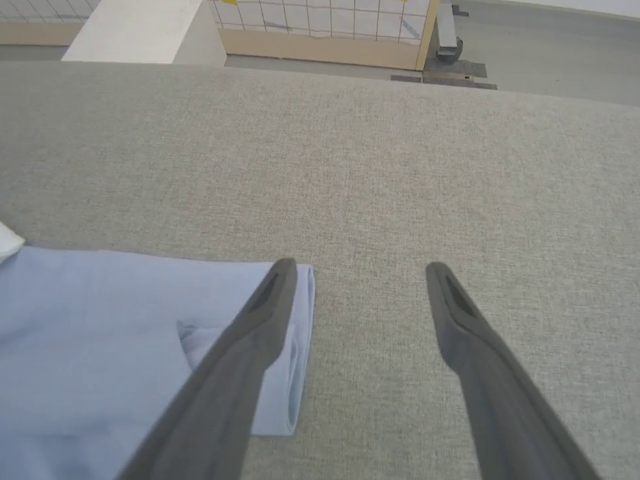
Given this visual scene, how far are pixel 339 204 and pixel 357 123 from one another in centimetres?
7.1

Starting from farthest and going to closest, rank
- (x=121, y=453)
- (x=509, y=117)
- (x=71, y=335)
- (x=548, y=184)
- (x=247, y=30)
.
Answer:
(x=247, y=30)
(x=509, y=117)
(x=548, y=184)
(x=71, y=335)
(x=121, y=453)

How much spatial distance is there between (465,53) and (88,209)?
0.783 m

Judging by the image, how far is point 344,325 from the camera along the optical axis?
182 millimetres

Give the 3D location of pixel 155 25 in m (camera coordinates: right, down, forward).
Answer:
(-0.295, -0.388, 0.604)

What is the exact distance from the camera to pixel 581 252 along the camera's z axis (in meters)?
0.191

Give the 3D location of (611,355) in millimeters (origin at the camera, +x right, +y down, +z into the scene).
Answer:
(164, 65, 167)

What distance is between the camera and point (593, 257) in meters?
0.189

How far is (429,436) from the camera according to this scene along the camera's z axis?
0.157m

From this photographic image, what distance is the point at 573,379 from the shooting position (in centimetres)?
16.3

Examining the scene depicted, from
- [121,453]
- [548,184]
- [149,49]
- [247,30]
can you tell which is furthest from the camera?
[247,30]

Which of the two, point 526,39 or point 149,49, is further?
point 526,39

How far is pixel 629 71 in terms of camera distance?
0.659m

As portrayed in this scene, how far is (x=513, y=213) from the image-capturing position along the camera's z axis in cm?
20.5

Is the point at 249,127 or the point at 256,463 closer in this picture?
the point at 256,463

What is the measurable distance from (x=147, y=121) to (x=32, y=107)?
0.097m

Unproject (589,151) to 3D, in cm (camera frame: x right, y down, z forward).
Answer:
(20.1, -6.7, 22.4)

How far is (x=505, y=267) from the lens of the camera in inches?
7.46

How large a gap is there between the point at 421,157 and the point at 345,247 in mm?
88

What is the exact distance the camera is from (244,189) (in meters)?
0.221

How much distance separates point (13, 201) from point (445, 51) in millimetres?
726

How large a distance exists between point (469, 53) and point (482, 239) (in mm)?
694

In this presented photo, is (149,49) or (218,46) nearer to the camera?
(149,49)
